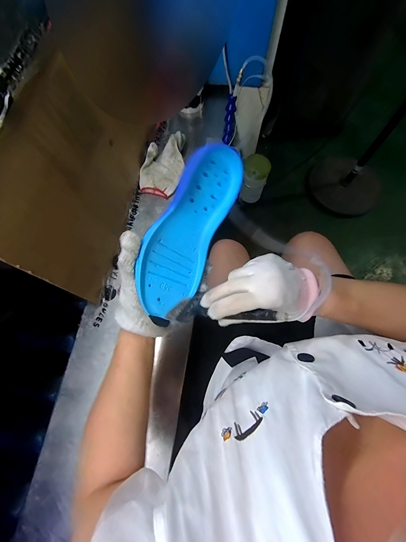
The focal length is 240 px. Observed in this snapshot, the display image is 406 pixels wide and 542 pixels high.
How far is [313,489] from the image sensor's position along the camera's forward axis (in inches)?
5.60

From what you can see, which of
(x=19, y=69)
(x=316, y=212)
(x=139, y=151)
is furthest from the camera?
(x=316, y=212)

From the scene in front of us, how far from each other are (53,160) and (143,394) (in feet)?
1.139

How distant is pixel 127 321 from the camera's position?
321 mm

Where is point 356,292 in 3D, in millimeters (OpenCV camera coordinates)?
(193, 27, 303)

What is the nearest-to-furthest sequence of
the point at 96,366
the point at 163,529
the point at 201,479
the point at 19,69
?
1. the point at 163,529
2. the point at 201,479
3. the point at 19,69
4. the point at 96,366

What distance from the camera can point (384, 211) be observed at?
4.532 ft

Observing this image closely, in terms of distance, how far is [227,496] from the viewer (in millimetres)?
165

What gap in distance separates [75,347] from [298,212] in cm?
125.7

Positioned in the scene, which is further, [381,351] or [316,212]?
[316,212]

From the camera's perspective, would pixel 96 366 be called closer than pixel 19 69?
No

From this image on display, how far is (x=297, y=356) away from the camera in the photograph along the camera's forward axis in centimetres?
27.3

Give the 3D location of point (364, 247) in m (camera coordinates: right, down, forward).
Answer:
(0.890, -0.130, 1.325)

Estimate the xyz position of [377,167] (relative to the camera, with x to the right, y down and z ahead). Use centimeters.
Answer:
(98.4, -58.3, 135.3)

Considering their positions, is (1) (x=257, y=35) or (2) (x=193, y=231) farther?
(1) (x=257, y=35)

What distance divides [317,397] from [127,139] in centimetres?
59.3

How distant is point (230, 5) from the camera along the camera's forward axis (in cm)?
57.9

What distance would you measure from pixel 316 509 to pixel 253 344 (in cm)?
23.1

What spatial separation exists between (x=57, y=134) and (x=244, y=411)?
429 mm

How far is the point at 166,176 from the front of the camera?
0.612 m

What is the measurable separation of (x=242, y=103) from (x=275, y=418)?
84.6cm

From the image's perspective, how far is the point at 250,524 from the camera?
0.479 feet

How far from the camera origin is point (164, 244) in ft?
1.058
